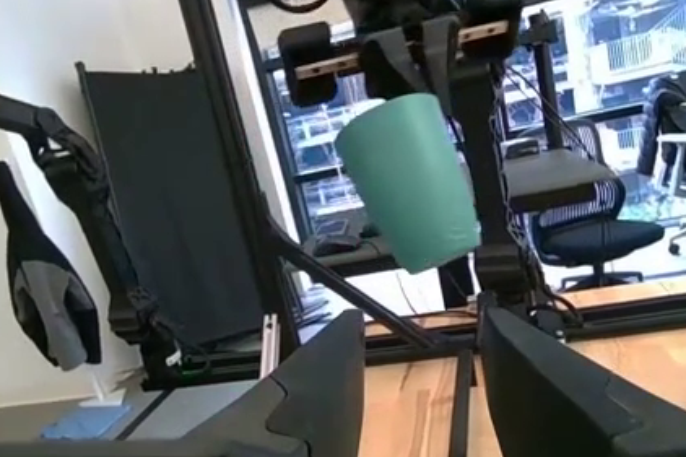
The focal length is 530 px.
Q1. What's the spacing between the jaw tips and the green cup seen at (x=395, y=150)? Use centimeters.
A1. ~23.1 centimeters

